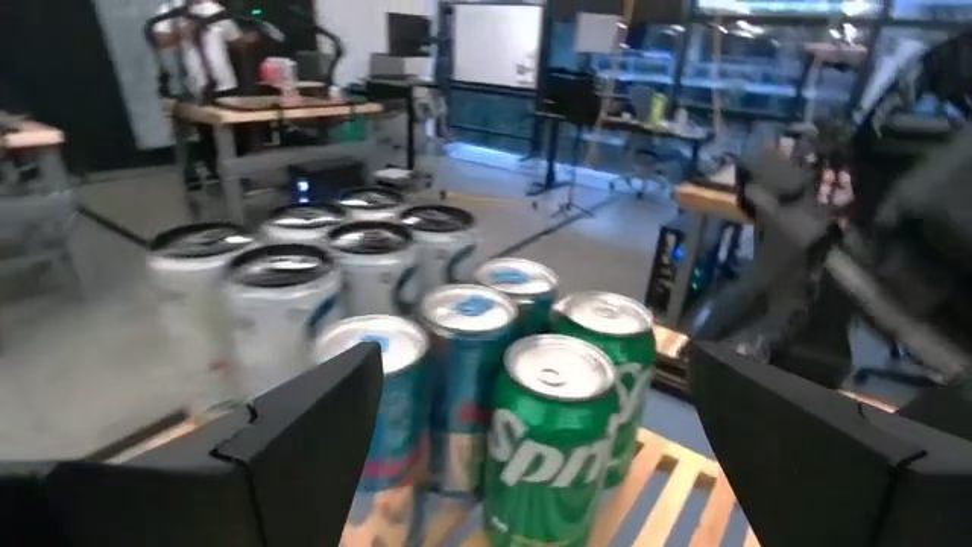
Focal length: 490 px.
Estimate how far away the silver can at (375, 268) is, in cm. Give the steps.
Real size ≈ 4.2 cm
Edge pixels: (343, 269), (416, 267)
Size in pixels = √((416 − 343)² + (269 − 267)²) = 73 px
Distance from the camera = focal length × real size ÷ size in pixels = 490 × 4.2 ÷ 73 = 28.2 cm
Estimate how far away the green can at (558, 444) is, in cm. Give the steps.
Real size ≈ 6.1 cm
Edge pixels: (490, 435), (611, 452)
Size in pixels = √((611 − 490)² + (452 − 435)²) = 122 px
Distance from the camera = focal length × real size ÷ size in pixels = 490 × 6.1 ÷ 122 = 24.5 cm
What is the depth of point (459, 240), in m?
0.312
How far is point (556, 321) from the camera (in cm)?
29.3
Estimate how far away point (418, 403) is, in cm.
23.5
